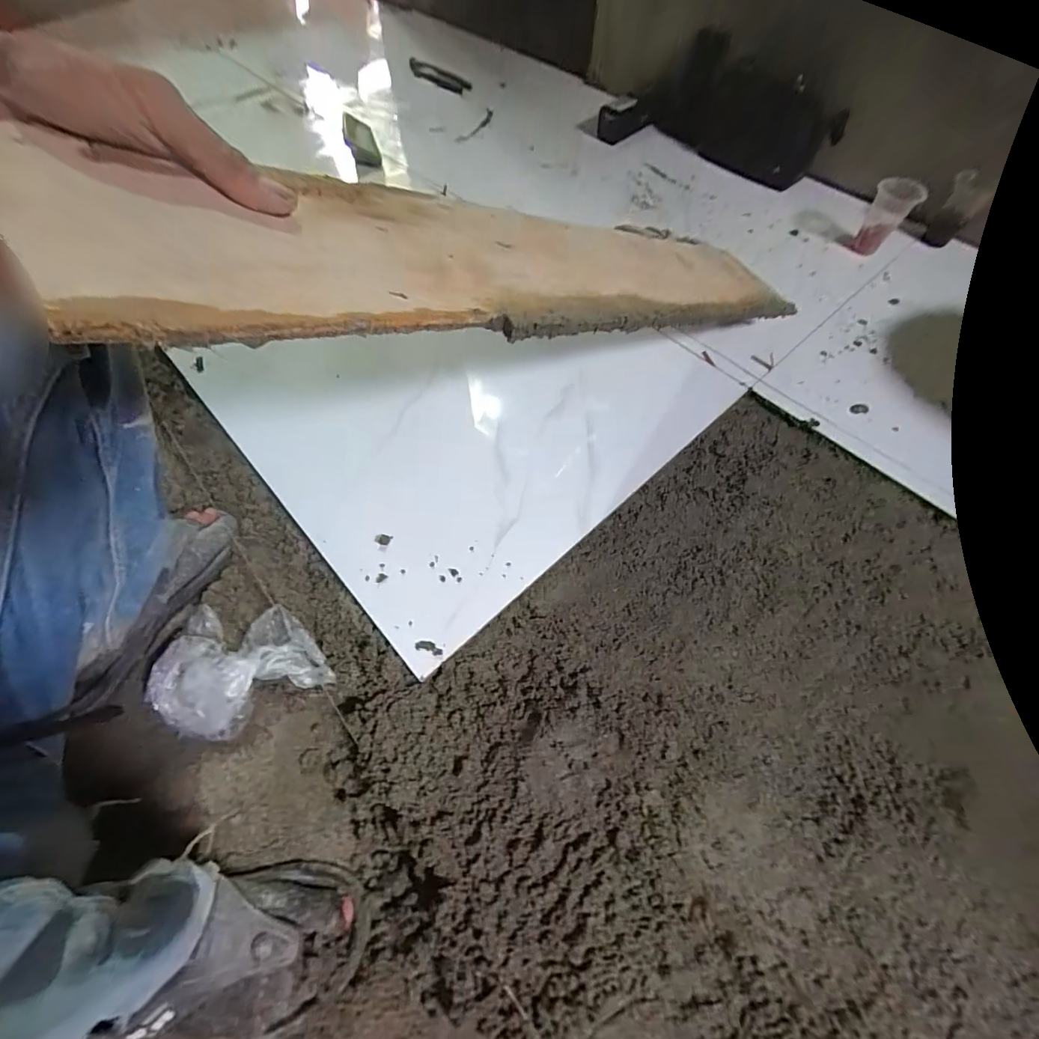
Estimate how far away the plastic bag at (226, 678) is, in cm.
47.9
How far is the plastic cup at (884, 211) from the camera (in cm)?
72.9
